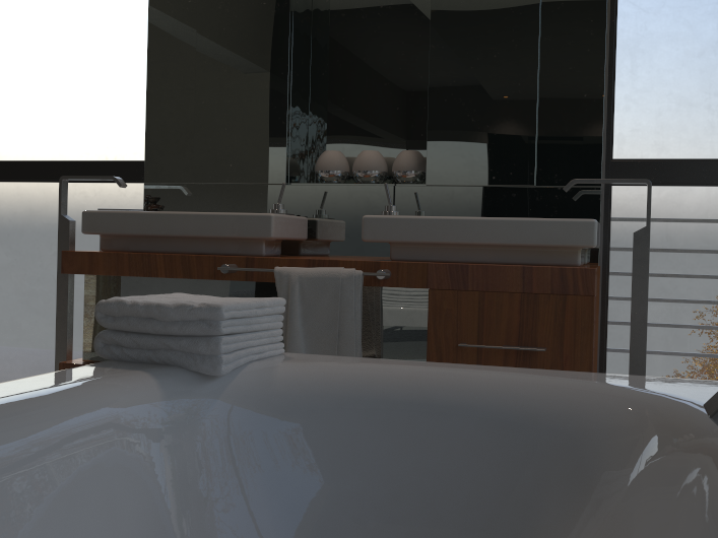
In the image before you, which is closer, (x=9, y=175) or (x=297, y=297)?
(x=297, y=297)

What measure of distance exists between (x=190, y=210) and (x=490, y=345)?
55.9 inches

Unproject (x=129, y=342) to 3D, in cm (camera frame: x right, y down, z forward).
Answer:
(-47, 15, 183)

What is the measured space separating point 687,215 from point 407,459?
412 cm

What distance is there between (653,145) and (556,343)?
9.61ft

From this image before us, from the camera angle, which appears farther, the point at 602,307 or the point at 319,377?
the point at 602,307

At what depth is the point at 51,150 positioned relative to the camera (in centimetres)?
636

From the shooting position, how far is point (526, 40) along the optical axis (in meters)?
3.18

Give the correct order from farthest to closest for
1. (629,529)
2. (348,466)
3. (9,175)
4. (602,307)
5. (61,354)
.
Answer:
1. (9,175)
2. (61,354)
3. (602,307)
4. (348,466)
5. (629,529)

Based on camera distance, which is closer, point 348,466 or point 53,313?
point 348,466

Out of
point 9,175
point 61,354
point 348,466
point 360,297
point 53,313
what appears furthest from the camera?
point 53,313

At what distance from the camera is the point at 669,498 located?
138 cm

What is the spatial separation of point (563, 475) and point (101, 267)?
2.03m

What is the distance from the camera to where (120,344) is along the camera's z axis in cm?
185

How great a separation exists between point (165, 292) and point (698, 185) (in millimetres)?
1873

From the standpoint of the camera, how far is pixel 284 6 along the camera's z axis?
343 cm

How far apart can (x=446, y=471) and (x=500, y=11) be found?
6.48ft

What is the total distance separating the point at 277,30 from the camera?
3.44 m

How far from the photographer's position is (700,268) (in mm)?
5275

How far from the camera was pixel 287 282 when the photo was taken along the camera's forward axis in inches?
113

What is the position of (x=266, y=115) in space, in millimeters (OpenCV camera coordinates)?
(-356, -593, 3463)

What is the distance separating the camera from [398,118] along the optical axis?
356 cm

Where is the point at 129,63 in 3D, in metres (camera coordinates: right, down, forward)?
(-1.59, -1.42, 6.20)
